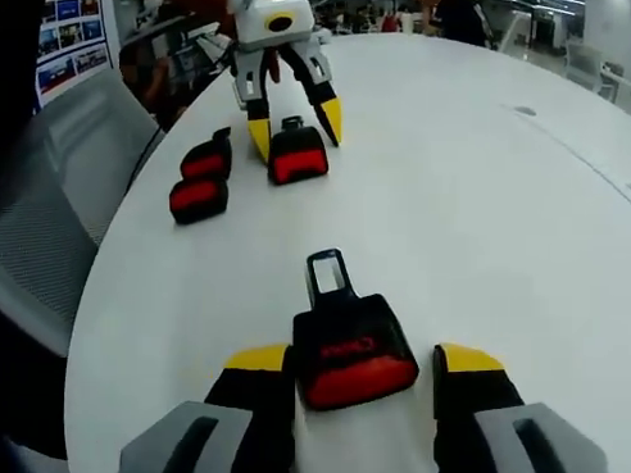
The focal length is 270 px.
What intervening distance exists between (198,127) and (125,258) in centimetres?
30.3

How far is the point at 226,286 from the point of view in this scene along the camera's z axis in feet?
0.567

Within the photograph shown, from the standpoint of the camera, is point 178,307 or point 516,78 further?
point 516,78

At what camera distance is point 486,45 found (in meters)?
1.071

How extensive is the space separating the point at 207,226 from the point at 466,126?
0.311m

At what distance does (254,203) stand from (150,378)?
16.4cm

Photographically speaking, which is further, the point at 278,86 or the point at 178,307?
the point at 278,86

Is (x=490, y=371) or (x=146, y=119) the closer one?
(x=490, y=371)

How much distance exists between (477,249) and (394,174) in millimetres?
101

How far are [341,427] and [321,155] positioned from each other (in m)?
0.202

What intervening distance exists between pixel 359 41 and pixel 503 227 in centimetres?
129.0

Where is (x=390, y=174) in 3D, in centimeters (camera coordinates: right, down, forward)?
(6.5, -5.4, 22.6)

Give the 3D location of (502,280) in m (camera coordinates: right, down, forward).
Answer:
(0.112, 0.028, 0.135)

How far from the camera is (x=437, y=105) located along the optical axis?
1.088 ft

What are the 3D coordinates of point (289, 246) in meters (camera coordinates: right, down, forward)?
(-0.018, 0.007, 0.188)

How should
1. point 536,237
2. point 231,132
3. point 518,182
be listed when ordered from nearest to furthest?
point 536,237 → point 518,182 → point 231,132

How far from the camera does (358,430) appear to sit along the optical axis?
0.329 feet

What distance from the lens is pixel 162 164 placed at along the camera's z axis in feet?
1.135

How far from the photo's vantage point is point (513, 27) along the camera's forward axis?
86.5 cm

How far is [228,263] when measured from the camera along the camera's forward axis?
0.187 meters

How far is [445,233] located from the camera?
0.169 m

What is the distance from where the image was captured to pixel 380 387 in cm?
9.6

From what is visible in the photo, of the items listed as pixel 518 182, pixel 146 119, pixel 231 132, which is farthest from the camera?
pixel 146 119
